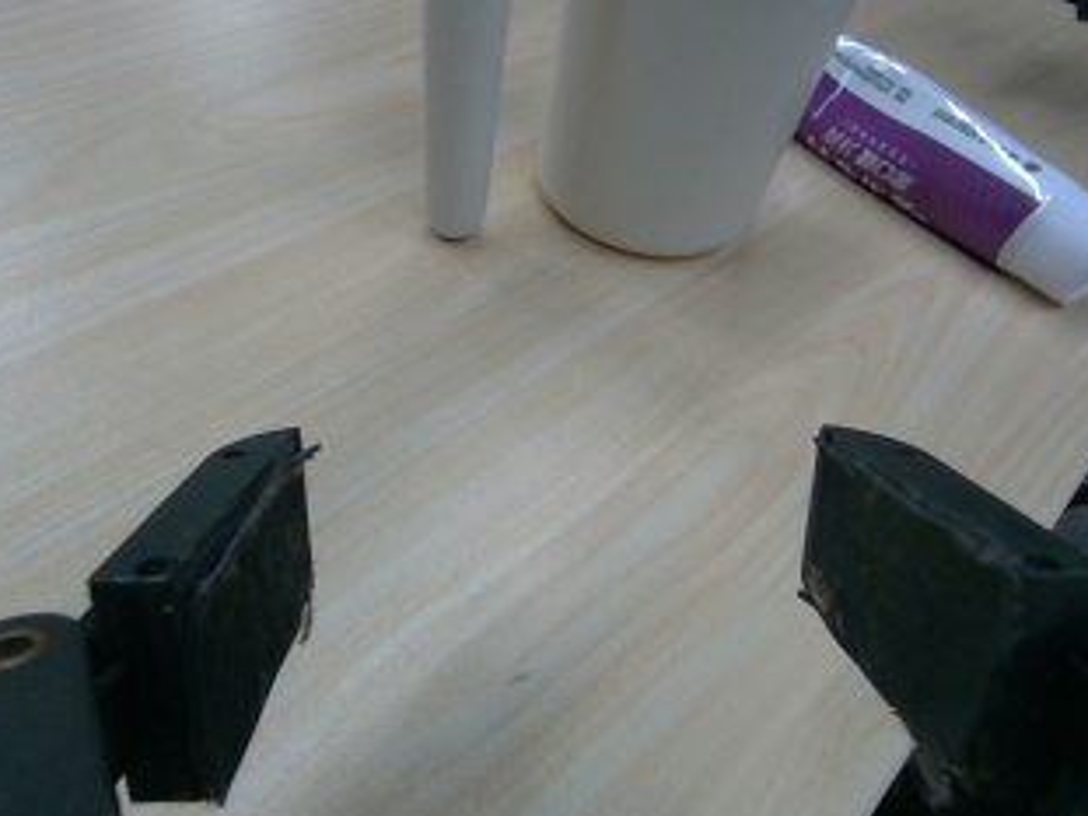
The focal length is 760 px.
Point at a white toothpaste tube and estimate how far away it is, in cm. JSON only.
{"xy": [890, 127], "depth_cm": 25.2}
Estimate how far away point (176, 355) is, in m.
0.181
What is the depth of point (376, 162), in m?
0.242
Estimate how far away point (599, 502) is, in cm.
16.6
